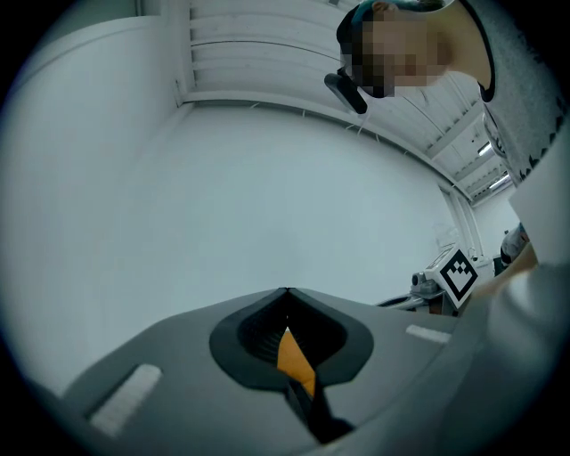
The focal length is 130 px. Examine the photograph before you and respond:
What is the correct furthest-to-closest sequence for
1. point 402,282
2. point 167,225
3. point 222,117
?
point 222,117
point 402,282
point 167,225

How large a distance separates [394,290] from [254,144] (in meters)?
1.44

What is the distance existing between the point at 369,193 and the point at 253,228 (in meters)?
0.93

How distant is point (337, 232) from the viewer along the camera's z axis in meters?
0.78

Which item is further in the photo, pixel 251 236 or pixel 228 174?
pixel 228 174

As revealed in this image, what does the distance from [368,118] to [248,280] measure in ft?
6.35

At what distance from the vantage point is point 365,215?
88.0cm

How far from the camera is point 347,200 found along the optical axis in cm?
88.9

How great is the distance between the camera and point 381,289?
69.1cm

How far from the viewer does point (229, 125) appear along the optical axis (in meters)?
0.95

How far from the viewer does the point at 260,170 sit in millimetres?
832

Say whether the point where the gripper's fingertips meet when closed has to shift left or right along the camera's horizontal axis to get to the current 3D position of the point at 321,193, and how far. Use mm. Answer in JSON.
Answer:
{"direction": "right", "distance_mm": 235}

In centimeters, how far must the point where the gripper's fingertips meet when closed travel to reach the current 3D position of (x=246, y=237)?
58.7

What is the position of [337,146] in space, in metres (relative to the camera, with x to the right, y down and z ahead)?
(0.487, -0.760, 1.116)

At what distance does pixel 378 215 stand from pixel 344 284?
1.982 feet

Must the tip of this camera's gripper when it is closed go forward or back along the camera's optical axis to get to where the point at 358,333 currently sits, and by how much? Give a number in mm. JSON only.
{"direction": "back", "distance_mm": 65}

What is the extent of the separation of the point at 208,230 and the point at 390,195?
1.45 metres

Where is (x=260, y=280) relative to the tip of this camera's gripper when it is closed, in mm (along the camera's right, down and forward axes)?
(-124, 201, 489)

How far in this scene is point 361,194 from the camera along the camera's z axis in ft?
3.10

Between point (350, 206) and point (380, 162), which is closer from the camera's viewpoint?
point (350, 206)

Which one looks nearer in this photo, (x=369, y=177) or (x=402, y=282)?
(x=402, y=282)

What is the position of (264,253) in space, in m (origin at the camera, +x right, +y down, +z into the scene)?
(-0.105, 0.131, 0.651)

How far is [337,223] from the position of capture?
2.636ft

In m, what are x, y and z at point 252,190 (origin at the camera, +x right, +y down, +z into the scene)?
(-0.194, -0.217, 0.766)

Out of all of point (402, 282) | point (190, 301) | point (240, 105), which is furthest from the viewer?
point (240, 105)

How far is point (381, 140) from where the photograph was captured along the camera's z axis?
4.664 ft

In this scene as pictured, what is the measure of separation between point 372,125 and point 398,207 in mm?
1032
